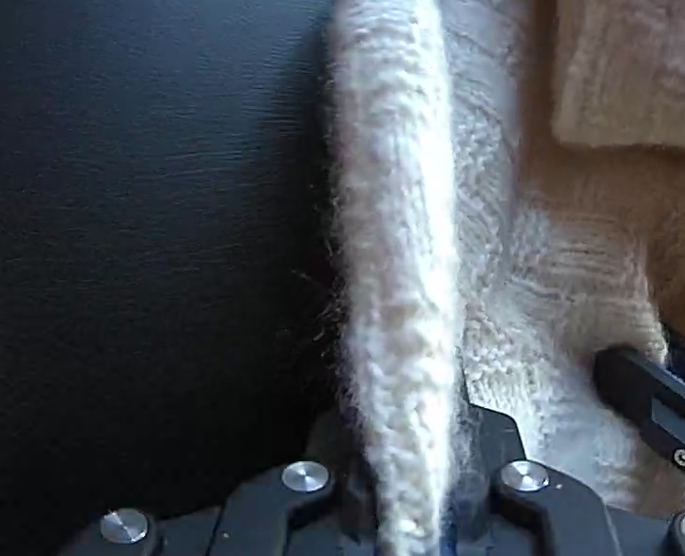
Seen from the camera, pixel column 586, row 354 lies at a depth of 13 centimeters.
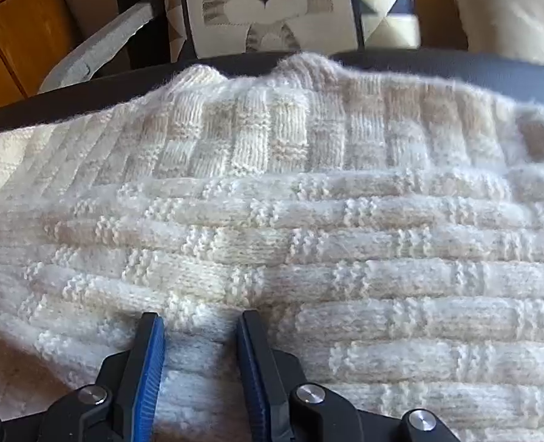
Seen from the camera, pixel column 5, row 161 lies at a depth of 24 centimeters.
